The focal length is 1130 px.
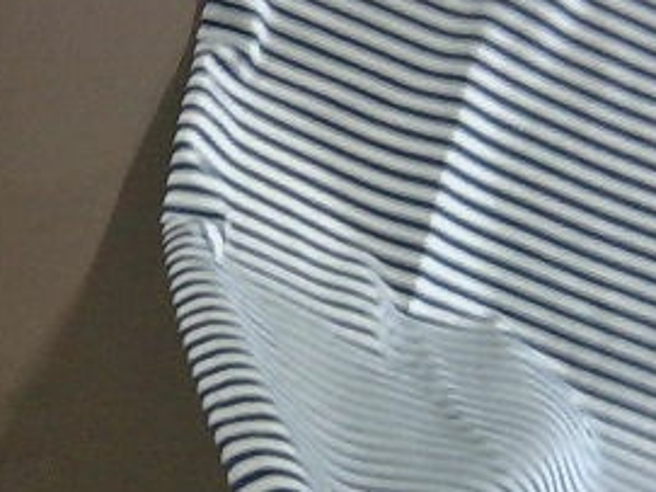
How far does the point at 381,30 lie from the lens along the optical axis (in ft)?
1.085

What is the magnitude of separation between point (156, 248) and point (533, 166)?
0.372ft

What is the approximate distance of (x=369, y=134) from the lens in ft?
1.083

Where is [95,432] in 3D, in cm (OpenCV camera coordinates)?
(-6.6, 5.3, 31.7)

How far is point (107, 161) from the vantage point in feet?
1.044

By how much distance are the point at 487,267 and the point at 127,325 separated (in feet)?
0.350

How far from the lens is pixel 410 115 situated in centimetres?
33.1

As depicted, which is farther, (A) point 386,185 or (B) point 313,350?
(A) point 386,185

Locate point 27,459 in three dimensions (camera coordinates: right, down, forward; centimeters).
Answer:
(-8.6, 6.1, 31.4)

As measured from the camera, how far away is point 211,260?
308mm

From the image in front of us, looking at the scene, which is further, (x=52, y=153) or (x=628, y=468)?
(x=628, y=468)

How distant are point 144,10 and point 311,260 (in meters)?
0.086

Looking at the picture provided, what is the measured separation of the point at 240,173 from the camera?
32.1 cm

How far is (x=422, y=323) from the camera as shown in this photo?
1.080 feet

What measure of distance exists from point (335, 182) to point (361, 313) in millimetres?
39

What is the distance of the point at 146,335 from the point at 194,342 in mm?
61

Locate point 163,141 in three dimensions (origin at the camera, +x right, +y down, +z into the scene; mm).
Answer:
(-47, -30, 320)

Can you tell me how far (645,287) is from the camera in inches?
13.53

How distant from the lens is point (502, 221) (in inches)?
13.26

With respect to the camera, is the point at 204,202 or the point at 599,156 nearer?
the point at 204,202

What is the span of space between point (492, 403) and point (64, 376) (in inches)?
4.79
